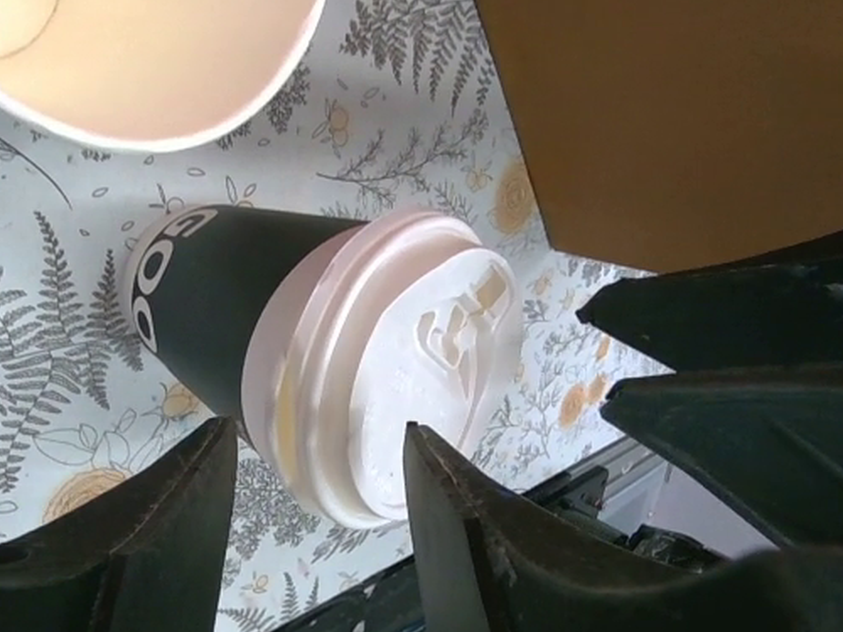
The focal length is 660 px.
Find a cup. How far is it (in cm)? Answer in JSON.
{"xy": [329, 332], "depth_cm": 15.1}
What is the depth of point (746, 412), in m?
0.15
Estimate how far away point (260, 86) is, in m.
0.13
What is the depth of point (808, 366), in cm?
15.3
